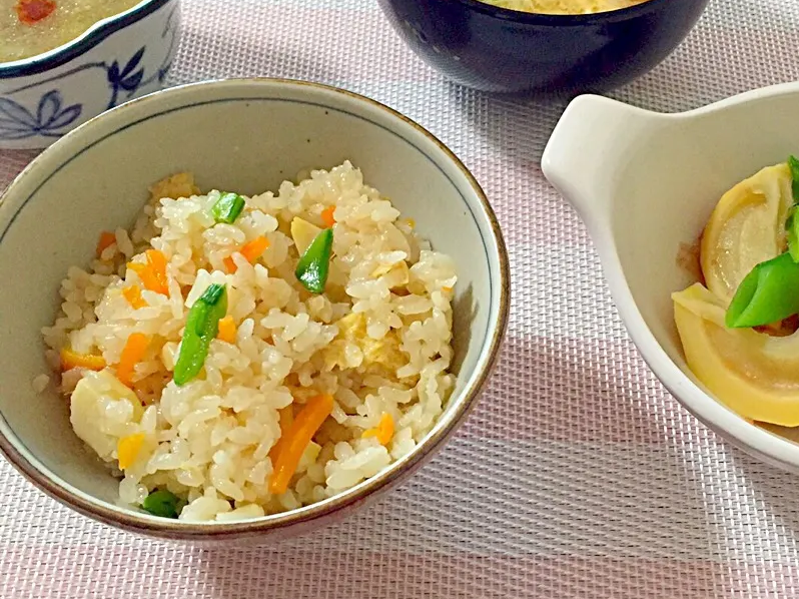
| range to the sliced bamboo shoot in dish at (785, 360) | 37.2 centimetres |
| d(the sliced bamboo shoot in dish at (785, 360), the seasoned rice at (266, 349)) | 13.7 centimetres |
| the spot at (776, 316) depth value | 37.4 centimetres |
| dist the spout of white dish at (596, 153) to the green snap pea on bamboo shoot at (781, 288) | 6.2 centimetres |
| the spout of white dish at (596, 153) camera distance | 37.6 centimetres |
| the seasoned rice distance from lens | 36.1 centimetres |
| the green snap pea on bamboo shoot at (781, 288) distance from lens | 37.5 centimetres |
